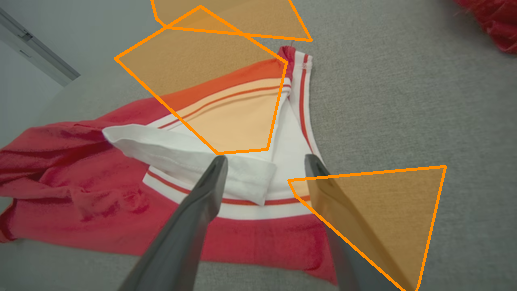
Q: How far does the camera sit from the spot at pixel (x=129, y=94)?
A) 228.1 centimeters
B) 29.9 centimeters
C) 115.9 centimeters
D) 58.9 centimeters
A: B
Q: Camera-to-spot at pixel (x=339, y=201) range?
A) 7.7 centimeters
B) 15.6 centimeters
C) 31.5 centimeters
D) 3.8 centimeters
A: A
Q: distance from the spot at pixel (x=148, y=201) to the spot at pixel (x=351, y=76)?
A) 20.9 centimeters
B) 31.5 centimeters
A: A
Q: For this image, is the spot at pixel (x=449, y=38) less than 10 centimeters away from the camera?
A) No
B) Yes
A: A
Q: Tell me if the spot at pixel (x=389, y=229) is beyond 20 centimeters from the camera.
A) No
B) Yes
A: A
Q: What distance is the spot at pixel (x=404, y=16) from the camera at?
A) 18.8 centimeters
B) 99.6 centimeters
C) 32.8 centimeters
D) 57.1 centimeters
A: A
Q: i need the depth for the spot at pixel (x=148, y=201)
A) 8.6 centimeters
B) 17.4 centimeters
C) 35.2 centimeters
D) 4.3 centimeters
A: B
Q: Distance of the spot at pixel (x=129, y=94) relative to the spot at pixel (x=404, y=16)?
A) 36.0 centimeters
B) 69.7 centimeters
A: A
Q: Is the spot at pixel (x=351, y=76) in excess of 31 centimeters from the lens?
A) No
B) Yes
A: A
